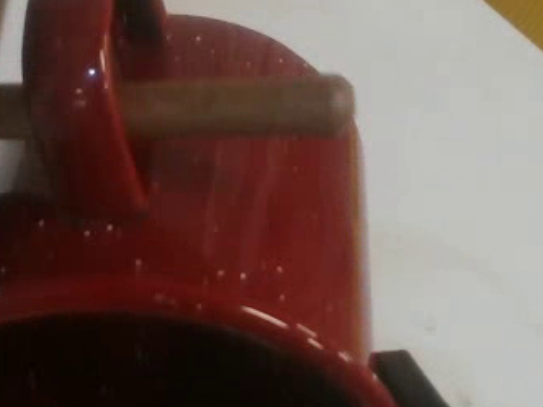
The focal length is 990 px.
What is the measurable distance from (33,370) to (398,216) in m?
0.222

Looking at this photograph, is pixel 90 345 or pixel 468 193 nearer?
pixel 90 345

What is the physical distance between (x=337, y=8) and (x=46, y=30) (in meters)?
0.337

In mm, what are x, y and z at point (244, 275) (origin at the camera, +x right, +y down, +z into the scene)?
(-4, 11, 145)

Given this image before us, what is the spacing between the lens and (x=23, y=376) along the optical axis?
0.660 feet

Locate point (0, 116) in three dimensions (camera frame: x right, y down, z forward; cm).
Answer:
(-4.3, -1.4, 15.5)

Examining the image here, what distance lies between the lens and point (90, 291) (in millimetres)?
138

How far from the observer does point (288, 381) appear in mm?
207

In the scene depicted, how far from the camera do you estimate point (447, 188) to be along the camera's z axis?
0.423 meters

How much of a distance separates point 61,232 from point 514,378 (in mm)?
263

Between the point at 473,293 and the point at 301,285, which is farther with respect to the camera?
the point at 473,293

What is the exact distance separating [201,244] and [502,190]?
0.310m

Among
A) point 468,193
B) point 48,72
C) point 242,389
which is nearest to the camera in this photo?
point 48,72

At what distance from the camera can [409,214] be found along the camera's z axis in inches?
15.87

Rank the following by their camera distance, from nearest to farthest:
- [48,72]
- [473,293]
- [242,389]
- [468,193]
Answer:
[48,72] → [242,389] → [473,293] → [468,193]

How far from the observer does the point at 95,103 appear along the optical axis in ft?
0.461

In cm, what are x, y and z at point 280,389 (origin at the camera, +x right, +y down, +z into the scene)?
(0.2, 3.9, 20.8)

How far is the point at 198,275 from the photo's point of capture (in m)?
0.142

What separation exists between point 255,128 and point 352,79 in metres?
0.291

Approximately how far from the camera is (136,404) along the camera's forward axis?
0.214 metres

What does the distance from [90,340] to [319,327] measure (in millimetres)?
80

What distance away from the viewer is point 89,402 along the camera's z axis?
21.0 centimetres

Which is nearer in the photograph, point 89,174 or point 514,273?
point 89,174
